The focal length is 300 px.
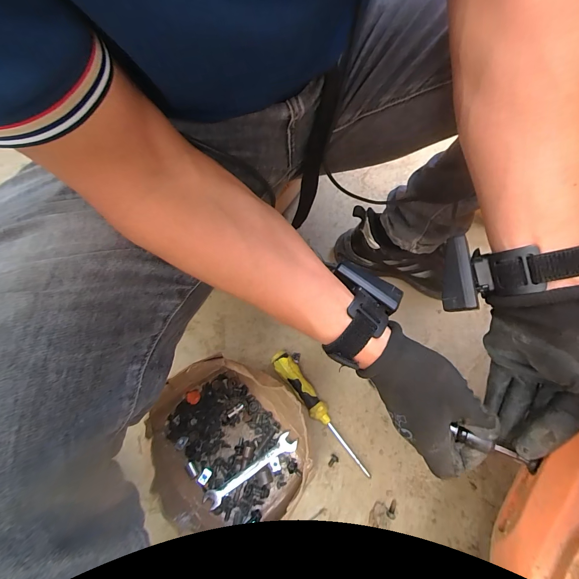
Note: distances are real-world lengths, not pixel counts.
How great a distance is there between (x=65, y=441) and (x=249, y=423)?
28.4 centimetres

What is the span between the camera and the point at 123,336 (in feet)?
0.69

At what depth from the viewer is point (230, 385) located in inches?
17.96

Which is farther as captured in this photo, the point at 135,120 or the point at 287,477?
the point at 287,477

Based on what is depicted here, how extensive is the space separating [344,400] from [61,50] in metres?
0.46

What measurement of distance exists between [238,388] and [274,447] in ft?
0.32

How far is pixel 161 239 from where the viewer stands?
0.21 metres

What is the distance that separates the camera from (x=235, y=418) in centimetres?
43.6

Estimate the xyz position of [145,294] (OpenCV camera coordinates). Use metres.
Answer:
(-0.109, 0.004, 0.231)

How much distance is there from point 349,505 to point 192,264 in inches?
14.93

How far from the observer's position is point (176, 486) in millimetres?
378

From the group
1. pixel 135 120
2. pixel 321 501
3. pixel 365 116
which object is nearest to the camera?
pixel 135 120

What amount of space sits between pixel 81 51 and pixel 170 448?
0.43 meters

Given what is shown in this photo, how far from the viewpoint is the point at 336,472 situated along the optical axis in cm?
41.4

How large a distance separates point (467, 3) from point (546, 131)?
9.7 cm

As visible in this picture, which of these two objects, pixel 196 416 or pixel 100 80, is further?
pixel 196 416

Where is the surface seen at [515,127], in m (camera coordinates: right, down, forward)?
(0.152, -0.109, 0.205)

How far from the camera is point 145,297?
231 mm

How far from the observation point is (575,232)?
0.21 meters

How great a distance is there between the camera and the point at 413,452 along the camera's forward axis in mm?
429

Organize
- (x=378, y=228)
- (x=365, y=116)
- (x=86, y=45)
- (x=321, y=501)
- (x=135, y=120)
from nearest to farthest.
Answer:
1. (x=86, y=45)
2. (x=135, y=120)
3. (x=365, y=116)
4. (x=321, y=501)
5. (x=378, y=228)

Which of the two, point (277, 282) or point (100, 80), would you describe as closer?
point (100, 80)

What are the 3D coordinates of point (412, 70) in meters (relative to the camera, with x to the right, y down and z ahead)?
(0.114, -0.203, 0.282)
